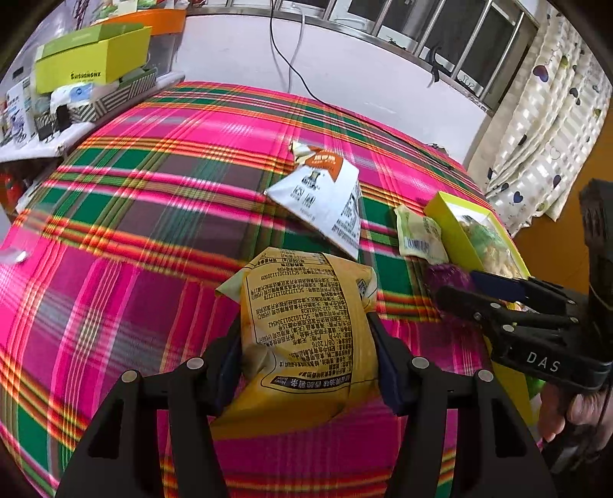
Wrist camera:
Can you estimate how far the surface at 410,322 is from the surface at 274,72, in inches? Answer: They're about 27.4 in apart.
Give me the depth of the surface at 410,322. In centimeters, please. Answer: It's 16.1 cm away.
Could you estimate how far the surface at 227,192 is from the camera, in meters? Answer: Its depth is about 0.189 m.
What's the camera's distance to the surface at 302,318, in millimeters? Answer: 81 mm or so.
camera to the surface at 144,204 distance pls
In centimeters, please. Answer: 15.6 cm, roughly.
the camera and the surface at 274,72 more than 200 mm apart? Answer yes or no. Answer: yes
